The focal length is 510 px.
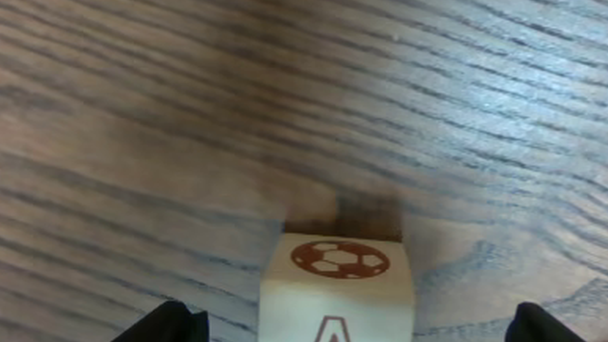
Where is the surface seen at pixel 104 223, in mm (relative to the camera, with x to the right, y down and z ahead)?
(-50, 13, 134)

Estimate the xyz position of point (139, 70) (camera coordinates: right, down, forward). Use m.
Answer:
(-0.039, -0.024, 0.125)

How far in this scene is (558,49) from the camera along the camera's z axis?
113 mm

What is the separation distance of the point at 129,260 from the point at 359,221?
0.197 ft

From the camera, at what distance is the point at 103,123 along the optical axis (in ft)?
0.422

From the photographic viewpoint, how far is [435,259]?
0.126m

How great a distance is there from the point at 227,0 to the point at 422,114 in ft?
0.174

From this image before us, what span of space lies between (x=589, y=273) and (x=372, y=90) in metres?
0.070

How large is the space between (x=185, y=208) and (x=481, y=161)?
7.4 centimetres

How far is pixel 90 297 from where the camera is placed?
0.138m

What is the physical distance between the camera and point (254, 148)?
0.125m

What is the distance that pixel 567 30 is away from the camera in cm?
11.2

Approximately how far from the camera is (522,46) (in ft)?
0.374

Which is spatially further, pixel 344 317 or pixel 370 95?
pixel 370 95

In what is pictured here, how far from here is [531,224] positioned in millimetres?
122

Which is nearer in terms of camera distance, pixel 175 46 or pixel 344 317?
pixel 344 317

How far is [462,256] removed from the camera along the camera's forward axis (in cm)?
12.5

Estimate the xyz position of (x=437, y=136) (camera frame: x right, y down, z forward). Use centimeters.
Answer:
(3.2, -0.8, 12.0)

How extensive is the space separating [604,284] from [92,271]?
13.0 cm
